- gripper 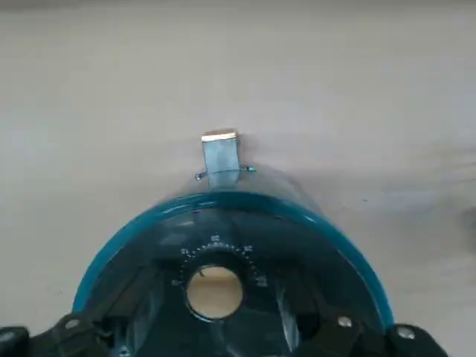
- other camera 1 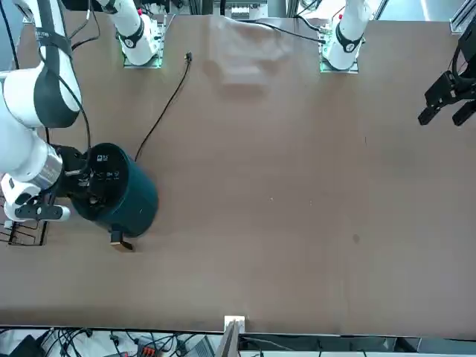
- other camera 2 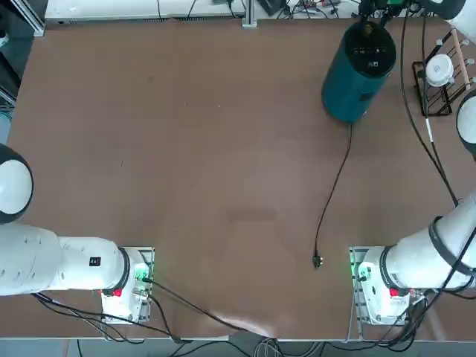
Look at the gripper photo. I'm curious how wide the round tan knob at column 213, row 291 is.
~30 millimeters
